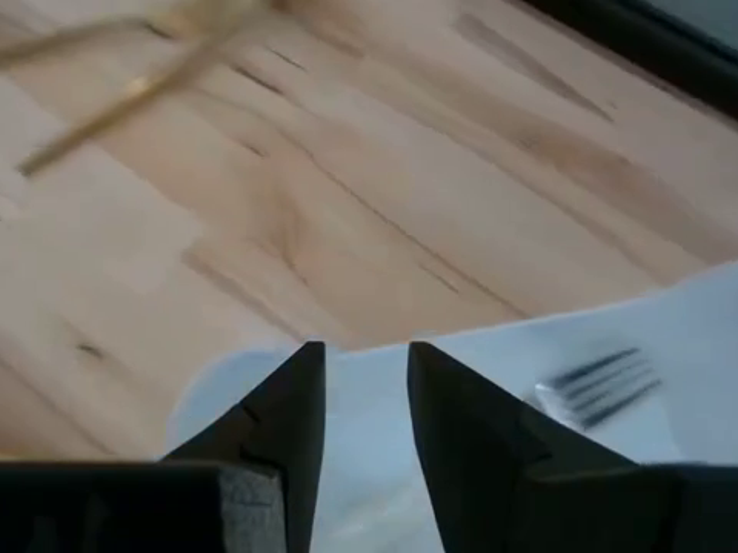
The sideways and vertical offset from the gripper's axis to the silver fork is 10.8 cm to the right and 6.1 cm down.
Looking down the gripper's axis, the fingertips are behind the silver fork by 9.0 cm.
